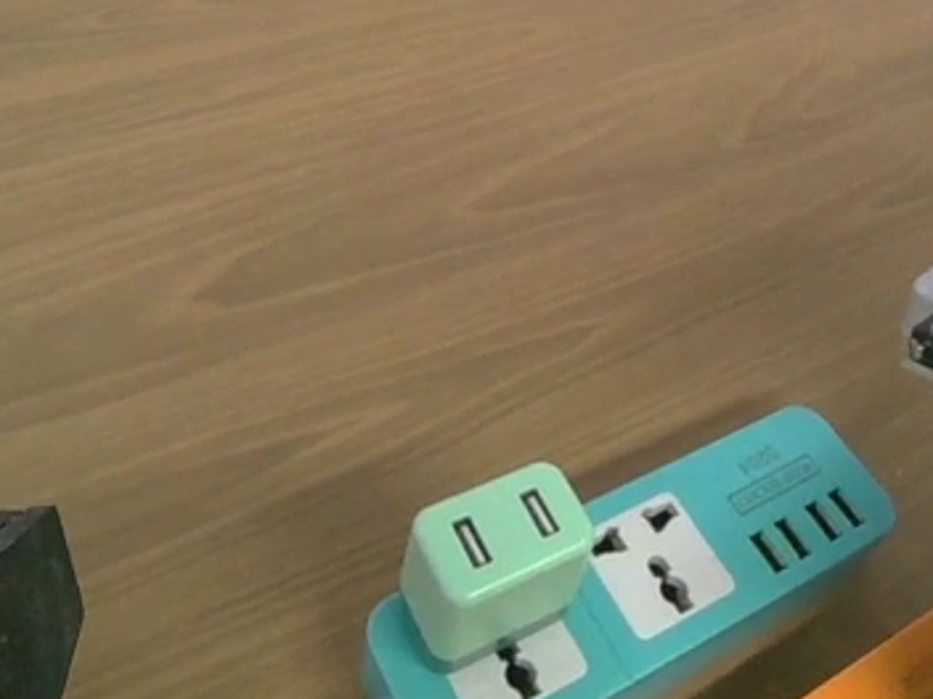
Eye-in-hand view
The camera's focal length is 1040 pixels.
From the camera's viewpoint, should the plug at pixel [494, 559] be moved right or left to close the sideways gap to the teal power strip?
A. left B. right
B. right
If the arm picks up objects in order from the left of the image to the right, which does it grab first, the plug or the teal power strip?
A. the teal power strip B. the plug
B. the plug
